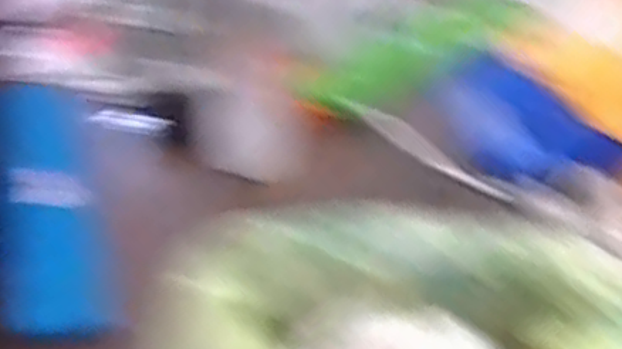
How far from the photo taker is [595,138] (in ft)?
2.603

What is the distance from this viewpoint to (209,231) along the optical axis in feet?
1.848

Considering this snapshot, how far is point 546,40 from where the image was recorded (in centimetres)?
88.2

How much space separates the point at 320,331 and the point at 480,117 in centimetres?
37.4

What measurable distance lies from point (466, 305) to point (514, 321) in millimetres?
30

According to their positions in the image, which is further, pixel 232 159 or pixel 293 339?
pixel 232 159

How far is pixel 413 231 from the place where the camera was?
590 mm

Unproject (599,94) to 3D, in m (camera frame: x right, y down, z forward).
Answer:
(0.240, -0.066, 0.800)

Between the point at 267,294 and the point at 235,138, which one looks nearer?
the point at 267,294

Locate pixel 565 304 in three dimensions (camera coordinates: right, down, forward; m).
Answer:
(0.152, 0.079, 0.559)

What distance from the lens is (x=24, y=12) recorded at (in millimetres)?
1049

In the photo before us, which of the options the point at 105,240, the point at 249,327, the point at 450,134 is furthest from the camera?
the point at 450,134

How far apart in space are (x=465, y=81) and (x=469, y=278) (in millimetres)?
355

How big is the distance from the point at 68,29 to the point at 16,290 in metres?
0.346

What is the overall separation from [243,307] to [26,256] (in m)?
0.318

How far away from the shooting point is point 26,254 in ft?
2.591

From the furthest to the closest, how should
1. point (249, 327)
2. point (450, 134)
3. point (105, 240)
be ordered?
point (450, 134) → point (105, 240) → point (249, 327)

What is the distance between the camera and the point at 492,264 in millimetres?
577

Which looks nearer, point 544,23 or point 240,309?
point 240,309

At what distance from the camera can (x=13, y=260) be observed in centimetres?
79.1

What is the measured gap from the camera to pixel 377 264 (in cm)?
58.6

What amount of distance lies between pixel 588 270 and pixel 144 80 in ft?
1.718

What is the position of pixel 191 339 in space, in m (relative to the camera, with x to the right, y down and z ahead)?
(-0.070, 0.096, 0.517)
